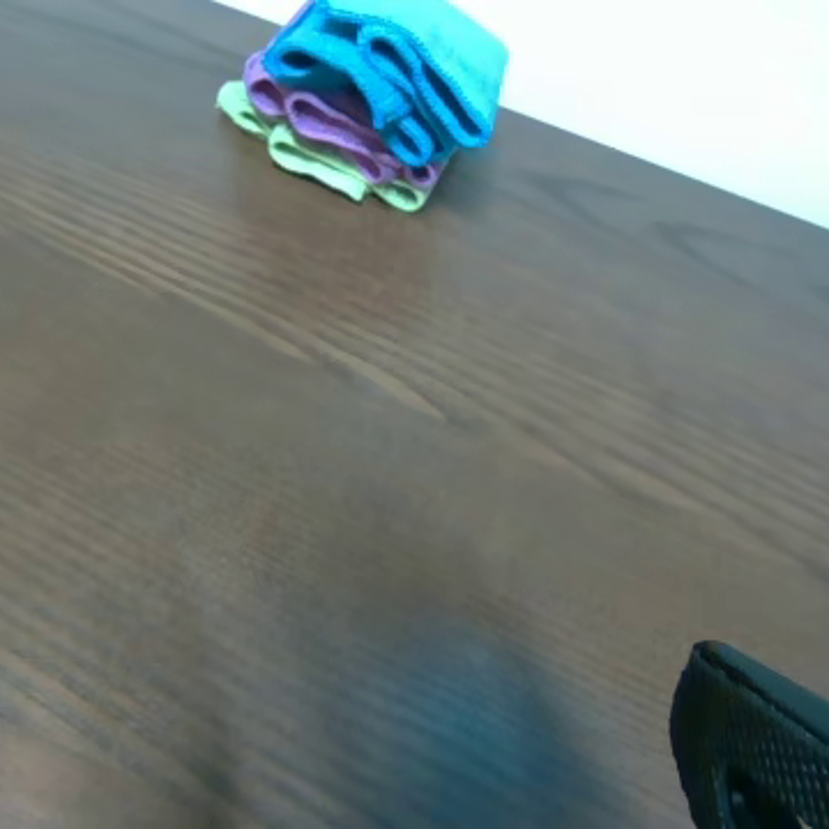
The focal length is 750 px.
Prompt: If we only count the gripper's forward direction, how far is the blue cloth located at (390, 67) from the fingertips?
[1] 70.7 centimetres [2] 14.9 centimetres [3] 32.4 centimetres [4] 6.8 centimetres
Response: [3] 32.4 centimetres

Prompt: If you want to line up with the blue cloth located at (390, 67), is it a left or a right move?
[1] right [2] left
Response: [1] right

